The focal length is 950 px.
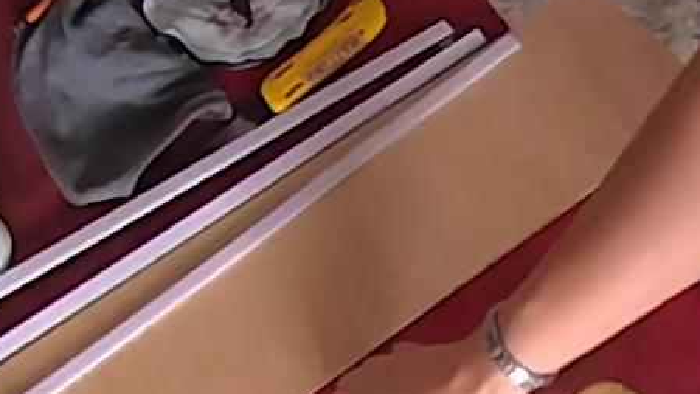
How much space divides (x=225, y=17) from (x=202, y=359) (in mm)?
283

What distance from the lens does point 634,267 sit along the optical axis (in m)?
0.471

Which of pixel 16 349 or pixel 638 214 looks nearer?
pixel 638 214

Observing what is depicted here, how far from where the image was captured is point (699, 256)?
1.522 ft

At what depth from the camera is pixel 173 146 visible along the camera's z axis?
718 mm

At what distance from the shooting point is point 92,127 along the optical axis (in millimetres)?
741

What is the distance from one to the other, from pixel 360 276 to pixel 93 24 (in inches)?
11.57

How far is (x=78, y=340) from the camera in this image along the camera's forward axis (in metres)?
0.667

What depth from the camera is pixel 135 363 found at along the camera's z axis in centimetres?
65.9

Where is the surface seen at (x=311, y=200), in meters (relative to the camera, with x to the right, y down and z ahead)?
(-0.029, 0.003, 0.711)

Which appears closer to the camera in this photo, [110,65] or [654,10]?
[110,65]

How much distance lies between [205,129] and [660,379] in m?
0.373

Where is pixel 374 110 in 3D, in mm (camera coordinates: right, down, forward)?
(19, -67, 742)

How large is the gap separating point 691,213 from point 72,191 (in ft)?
1.503

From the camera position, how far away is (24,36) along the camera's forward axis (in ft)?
2.529

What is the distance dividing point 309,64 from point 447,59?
110 millimetres

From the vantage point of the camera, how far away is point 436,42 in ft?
2.511

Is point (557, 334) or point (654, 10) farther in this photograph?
point (654, 10)

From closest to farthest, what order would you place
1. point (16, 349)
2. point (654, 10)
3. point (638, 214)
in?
point (638, 214) → point (16, 349) → point (654, 10)

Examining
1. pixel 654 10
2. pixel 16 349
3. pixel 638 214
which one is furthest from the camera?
pixel 654 10

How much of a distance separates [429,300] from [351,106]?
0.556 ft

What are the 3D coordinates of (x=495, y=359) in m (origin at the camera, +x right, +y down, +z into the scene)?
(0.076, 0.084, 0.502)

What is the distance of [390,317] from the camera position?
670 millimetres
